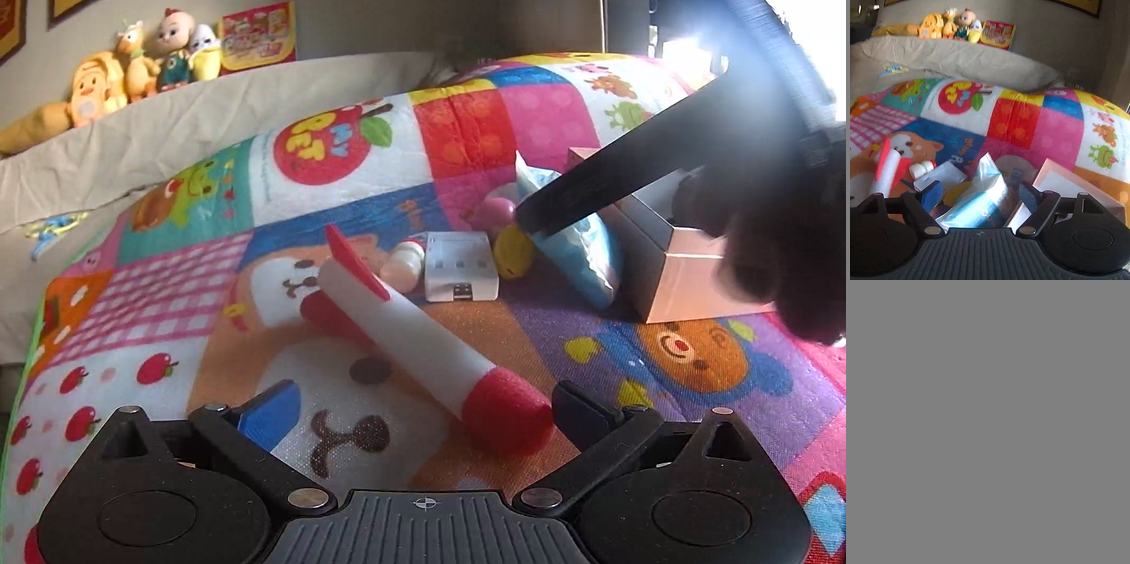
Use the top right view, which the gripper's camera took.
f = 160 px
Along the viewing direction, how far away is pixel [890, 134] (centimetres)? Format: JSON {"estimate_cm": 31.6}
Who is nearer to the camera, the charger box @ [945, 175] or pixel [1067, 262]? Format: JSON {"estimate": "pixel [1067, 262]"}
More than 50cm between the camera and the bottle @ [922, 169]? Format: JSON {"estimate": false}
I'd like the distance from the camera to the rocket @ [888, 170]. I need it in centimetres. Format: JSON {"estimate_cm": 20.0}
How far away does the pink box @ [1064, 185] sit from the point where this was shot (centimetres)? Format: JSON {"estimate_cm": 26.1}
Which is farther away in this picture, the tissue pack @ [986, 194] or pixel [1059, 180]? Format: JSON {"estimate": "pixel [1059, 180]"}
